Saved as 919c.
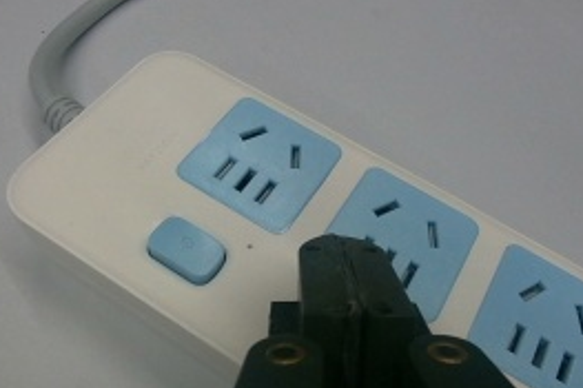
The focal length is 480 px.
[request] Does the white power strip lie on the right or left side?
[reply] left
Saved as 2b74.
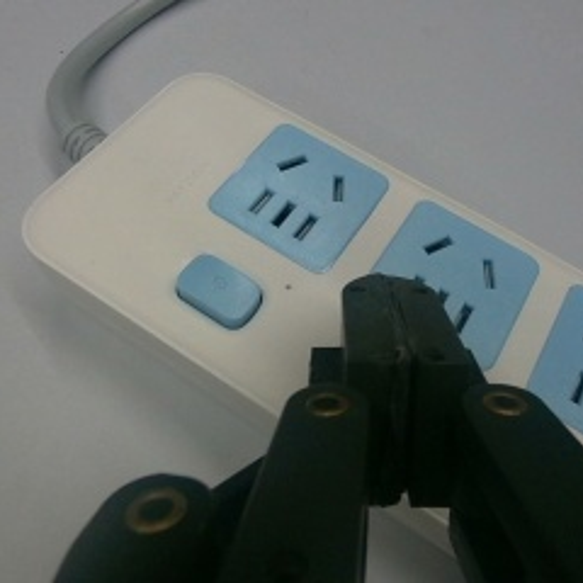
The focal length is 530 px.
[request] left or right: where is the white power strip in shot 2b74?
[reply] left
